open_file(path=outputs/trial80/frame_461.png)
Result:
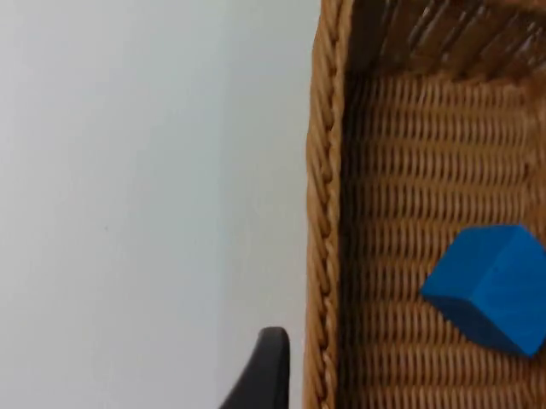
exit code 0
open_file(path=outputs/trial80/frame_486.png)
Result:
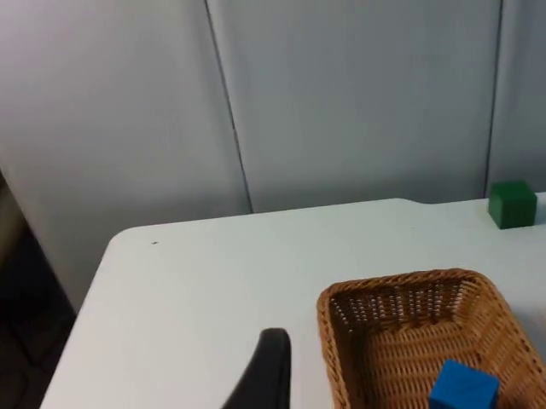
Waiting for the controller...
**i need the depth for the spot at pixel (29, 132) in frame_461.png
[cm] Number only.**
27.7

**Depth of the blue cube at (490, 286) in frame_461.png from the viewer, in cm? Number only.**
27.5

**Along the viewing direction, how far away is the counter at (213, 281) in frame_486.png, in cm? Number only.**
76.7

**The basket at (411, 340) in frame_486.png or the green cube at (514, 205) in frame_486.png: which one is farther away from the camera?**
green cube

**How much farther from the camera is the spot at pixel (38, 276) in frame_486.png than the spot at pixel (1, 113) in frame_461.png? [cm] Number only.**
175.7

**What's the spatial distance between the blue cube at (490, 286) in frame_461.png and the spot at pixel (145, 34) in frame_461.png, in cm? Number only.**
23.1

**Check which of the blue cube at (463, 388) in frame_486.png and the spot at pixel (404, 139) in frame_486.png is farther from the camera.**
spot at pixel (404, 139) in frame_486.png

